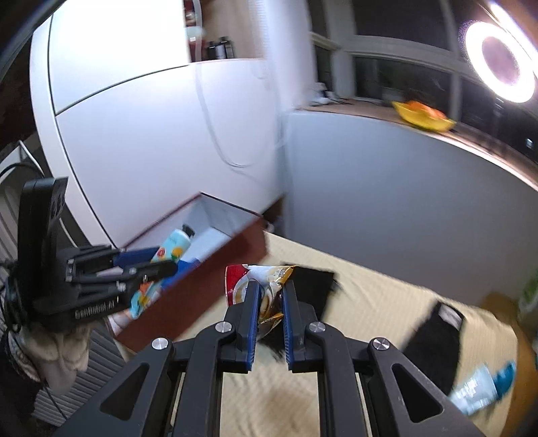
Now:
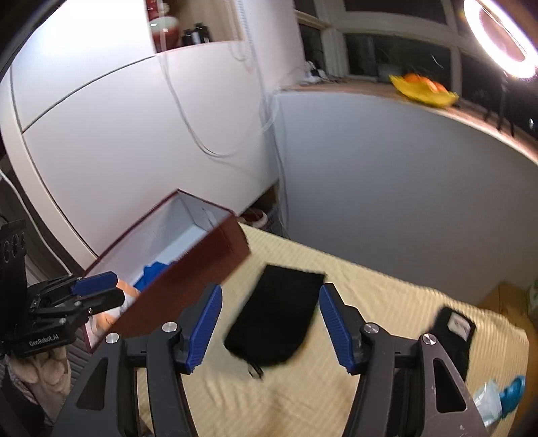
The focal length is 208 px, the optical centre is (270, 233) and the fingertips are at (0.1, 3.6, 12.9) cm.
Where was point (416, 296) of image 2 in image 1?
[410, 292]
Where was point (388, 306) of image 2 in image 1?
[388, 299]
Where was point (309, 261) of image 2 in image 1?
[320, 262]
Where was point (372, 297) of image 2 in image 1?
[375, 292]
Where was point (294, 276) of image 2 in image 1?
[309, 273]
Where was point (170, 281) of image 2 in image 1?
[193, 278]
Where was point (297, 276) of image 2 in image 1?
[311, 273]
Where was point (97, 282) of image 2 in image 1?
[142, 256]
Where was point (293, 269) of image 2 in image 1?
[308, 268]
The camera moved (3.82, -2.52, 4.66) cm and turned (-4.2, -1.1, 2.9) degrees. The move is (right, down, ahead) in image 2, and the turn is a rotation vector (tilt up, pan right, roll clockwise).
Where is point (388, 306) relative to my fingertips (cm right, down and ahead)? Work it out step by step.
Same point in image 1: (388, 299)
Lens distortion: large, but it mostly cancels out here
Without the rotation = (388, 299) rotated by (4.2, 1.1, -2.9) degrees = (394, 277)
Parallax in y = 277 - 306 = -29 px
Pixels from centre = 277 - 233 = 44 px
Depth = (focal length × move down - pixels from centre × move ahead) / parallax = (208 × (-2.52) - 44 × 4.66) / (-29) = (-524.16 - 205.04) / (-29) = -729.2 / (-29) = 25.1 cm
Right of the camera ≈ 17.0 cm
Down from the camera ≈ 10.4 cm
Offset = (right, down, depth) - fingertips = (17.0, 10.4, 25.1) - (0.1, 3.6, 12.9) = (16.9, 6.8, 12.2) cm
Between the fingers? no
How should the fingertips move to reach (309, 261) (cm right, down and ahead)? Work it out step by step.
Same point in image 1: (320, 262)
Lens distortion: small
Without the rotation = (320, 262) rotated by (4.2, 1.1, -2.9) degrees = (325, 244)
Parallax in y = 244 - 261 = -17 px
Pixels from centre = 244 - 233 = 11 px
Depth = (focal length × move down - pixels from centre × move ahead) / parallax = (208 × (-2.52) - 11 × 4.66) / (-17) = (-524.16 - 51.26) / (-17) = -575.42 / (-17) = 33.8 cm
Right of the camera = (x - centre x) × depth / focal length = (309 - 270) × 33.8 / 208 = 6.3 cm
Down from the camera = (y - centre y) × depth / focal length = (261 - 233) × 33.8 / 208 = 4.5 cm
Offset = (right, down, depth) - fingertips = (6.3, 4.5, 33.8) - (0.1, 3.6, 12.9) = (6.2, 0.9, 20.9) cm
Between the fingers? no
